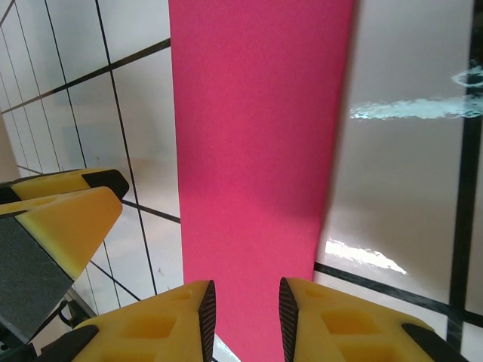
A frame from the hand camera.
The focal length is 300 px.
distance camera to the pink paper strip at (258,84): 4.6 inches
